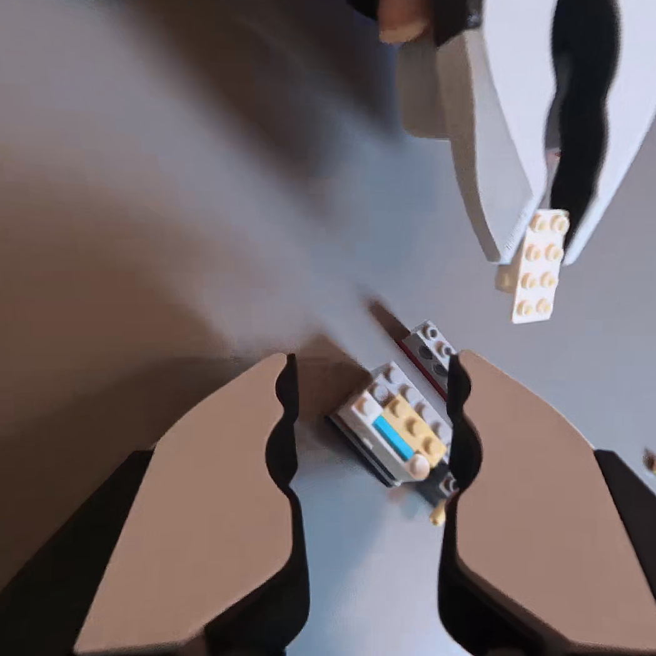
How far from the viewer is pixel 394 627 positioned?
147 mm

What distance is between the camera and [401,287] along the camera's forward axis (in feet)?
0.622

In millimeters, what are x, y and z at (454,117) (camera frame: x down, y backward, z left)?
(-51, -132, -33)

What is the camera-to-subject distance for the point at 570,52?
0.150 m

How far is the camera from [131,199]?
0.162 metres

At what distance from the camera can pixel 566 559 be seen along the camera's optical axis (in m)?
0.066

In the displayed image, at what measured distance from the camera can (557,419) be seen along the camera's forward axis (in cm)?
9.5

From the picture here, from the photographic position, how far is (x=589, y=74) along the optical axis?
14.3 centimetres

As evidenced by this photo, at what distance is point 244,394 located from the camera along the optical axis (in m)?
0.110

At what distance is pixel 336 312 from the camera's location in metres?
0.176
